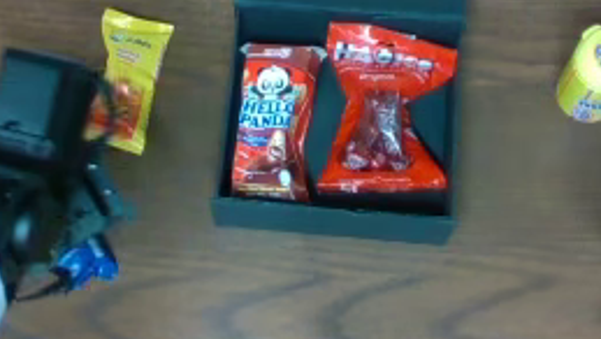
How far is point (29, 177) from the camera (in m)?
0.537
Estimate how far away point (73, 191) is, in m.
0.711
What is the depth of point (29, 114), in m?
0.587
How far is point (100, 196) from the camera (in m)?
0.734
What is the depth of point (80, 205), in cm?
71.1
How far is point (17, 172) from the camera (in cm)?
54.0
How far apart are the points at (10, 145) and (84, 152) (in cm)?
15.5
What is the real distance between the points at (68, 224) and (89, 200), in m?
0.021
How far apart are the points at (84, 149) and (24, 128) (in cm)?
15.5
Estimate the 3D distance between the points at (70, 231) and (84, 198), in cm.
2.3
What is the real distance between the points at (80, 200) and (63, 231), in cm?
2.3
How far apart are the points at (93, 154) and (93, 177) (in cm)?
1.8
